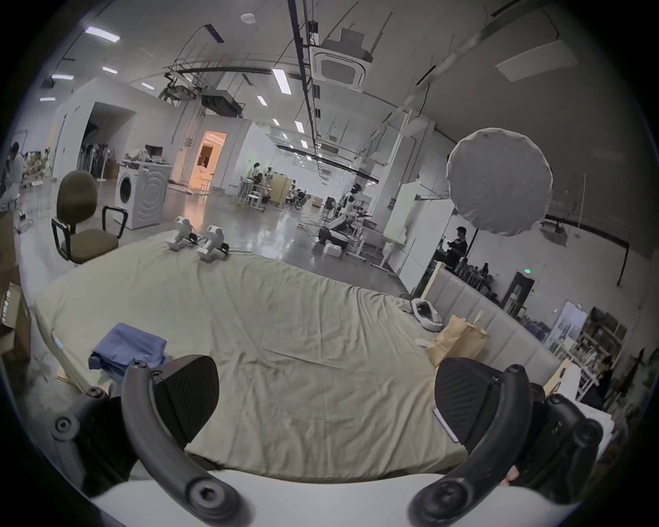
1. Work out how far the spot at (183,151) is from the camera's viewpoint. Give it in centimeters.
498.1 centimeters
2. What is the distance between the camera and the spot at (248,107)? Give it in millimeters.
5455 millimeters
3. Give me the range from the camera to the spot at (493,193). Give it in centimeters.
98.7 centimeters
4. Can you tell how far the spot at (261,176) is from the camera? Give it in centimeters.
574.5 centimeters
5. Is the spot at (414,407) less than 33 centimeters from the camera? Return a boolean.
false
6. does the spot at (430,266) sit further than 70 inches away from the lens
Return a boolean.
true
